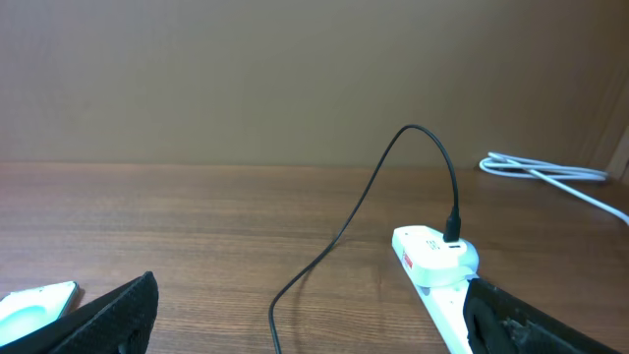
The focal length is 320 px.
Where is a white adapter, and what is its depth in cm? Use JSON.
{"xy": [439, 264], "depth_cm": 29.7}
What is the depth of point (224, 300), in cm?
32.7
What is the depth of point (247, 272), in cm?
36.4
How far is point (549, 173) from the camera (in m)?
0.576
